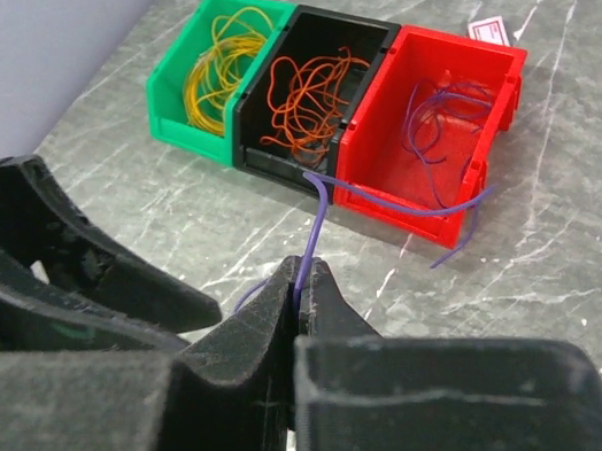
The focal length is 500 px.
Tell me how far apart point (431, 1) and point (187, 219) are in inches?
14.92

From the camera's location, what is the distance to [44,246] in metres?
0.243

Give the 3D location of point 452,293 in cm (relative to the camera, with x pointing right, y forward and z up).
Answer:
(13.4, 43.6, -6.0)

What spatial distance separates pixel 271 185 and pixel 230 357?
465 mm

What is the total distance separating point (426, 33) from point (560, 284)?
0.254 m

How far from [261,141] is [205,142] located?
0.207ft

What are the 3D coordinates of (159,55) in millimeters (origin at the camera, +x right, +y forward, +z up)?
(-191, 675, 230)

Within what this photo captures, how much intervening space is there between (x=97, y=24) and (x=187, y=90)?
0.236m

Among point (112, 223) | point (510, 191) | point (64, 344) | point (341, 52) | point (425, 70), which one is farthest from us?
point (112, 223)

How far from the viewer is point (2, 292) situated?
0.602 ft

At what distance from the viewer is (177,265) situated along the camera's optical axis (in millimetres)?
534

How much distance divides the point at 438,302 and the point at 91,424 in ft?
1.412

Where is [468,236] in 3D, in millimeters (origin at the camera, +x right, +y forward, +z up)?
(153, 450, -10)

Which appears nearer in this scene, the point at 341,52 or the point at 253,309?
the point at 253,309

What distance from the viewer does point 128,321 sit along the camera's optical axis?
0.207 m

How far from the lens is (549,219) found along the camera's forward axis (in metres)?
0.434

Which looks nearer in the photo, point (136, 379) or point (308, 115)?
point (136, 379)

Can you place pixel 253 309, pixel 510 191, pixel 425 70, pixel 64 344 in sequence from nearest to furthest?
1. pixel 253 309
2. pixel 64 344
3. pixel 510 191
4. pixel 425 70

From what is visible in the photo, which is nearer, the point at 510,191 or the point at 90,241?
the point at 90,241

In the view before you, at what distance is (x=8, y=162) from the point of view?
0.769ft

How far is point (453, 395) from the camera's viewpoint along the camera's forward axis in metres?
0.032

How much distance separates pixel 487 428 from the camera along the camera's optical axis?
0.099 ft

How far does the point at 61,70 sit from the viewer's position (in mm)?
677
